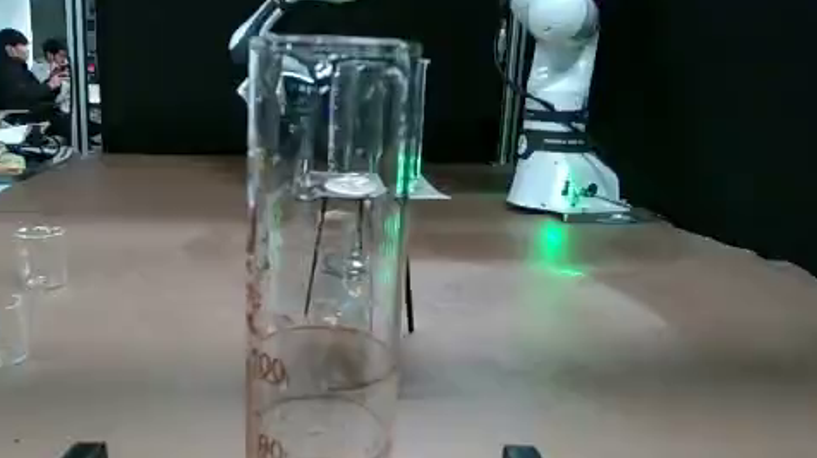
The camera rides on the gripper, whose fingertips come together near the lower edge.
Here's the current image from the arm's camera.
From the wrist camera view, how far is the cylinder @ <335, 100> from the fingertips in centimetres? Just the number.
8.6
